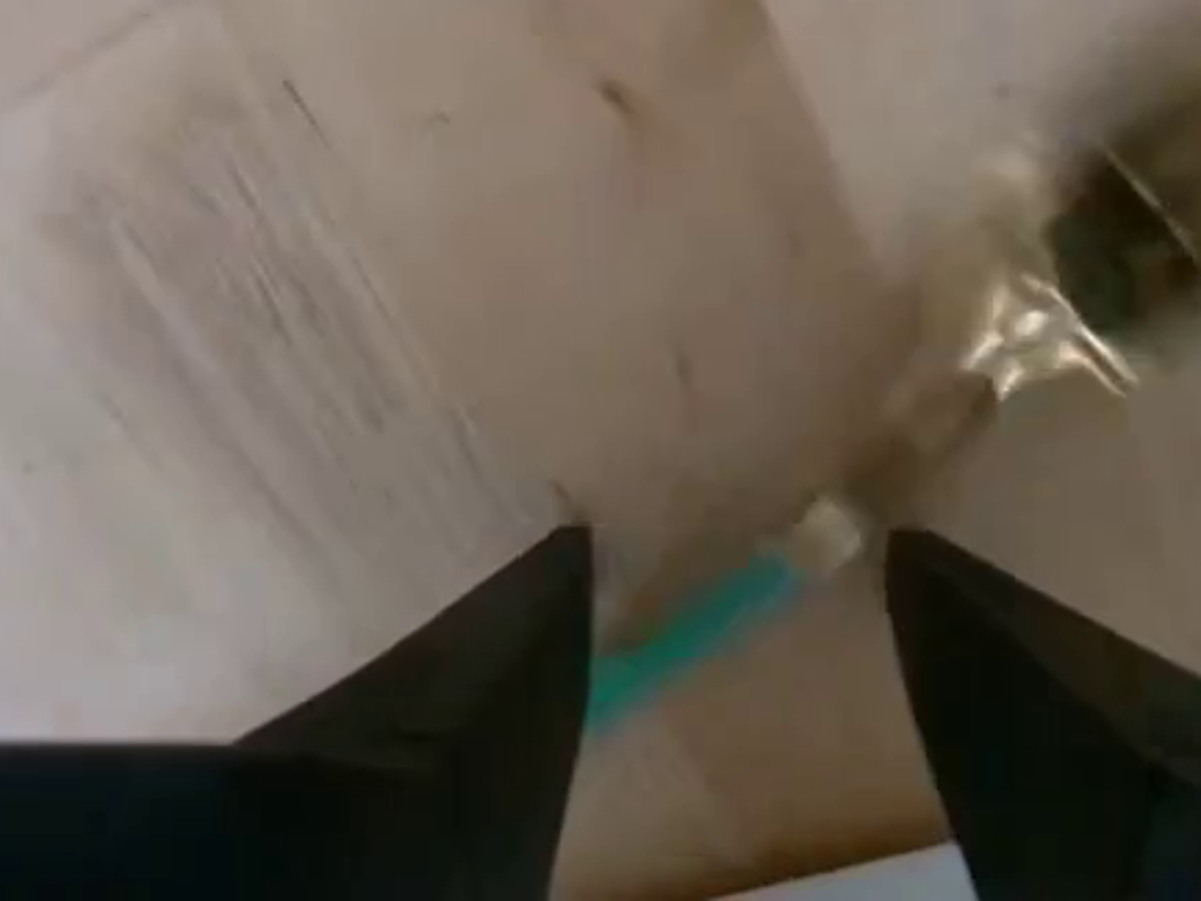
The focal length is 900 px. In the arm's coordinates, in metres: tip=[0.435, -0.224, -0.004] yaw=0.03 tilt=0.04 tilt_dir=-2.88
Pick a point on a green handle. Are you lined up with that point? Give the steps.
Green handle: at (689, 639)
Spot straight below the gripper: (750, 562)
Error right in the picture ≈ -0.007 m
Error up in the picture ≈ -0.012 m
Picture right, in the arm's axes = (cos(yaw), sin(yaw)) = (cos(0.03), sin(0.03)) = (1.000, 0.030)
Picture up, in the arm's axes = (-sin(yaw), cos(yaw)) = (-0.030, 1.000)
Move = error right * picture right + error up * picture up = -0.007 * (1.000, 0.030) + (-0.012) * (-0.030, 1.000) = (-0.007, -0.012) m
Goal = tip + move = (0.435, -0.224) + (-0.007, -0.012) = (0.428, -0.236) m
Distance to move = sqrt((-0.007)^2 + (-0.012)^2) = 0.014 m
Lined up (within 0.02 m)? 0.014 < 0.02, so yes
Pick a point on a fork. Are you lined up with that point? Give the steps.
Fork: at (1024, 345)
Spot straight below the gripper: (750, 562)
Error right in the picture ≈ 0.028 m
Error up in the picture ≈ 0.028 m
Picture right, in the arm's axes = (cos(yaw), sin(yaw)) = (cos(0.03), sin(0.03)) = (1.000, 0.030)
Picture up, in the arm's axes = (-sin(yaw), cos(yaw)) = (-0.030, 1.000)
Move = error right * picture right + error up * picture up = 0.028 * (1.000, 0.030) + 0.028 * (-0.030, 1.000) = (0.027, 0.029) m
Goal = tip + move = (0.435, -0.224) + (0.027, 0.029) = (0.462, -0.195) m
Distance to move = sqrt(0.027^2 + 0.029^2) = 0.040 m
Lined up (within 0.02 m)? 0.040 >= 0.02, so no
